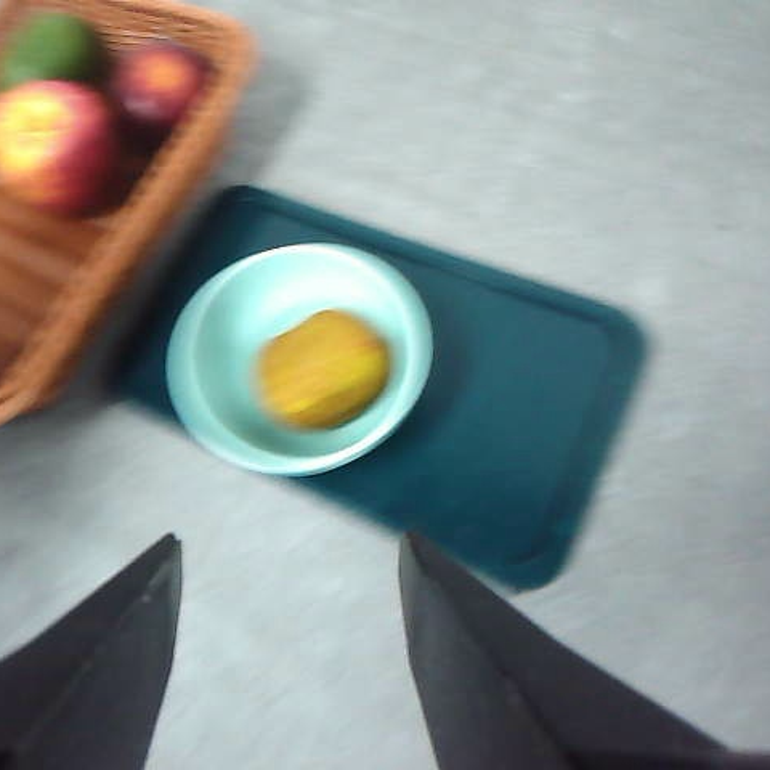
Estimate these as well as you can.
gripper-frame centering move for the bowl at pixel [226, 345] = left by 1.3 in, then down by 1.9 in
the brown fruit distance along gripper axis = 8.9 in
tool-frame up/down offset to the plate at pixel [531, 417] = down by 3.1 in
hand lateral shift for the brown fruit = right by 0.7 in
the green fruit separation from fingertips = 16.5 in
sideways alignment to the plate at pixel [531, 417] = right by 4.9 in
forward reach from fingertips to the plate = 9.3 in
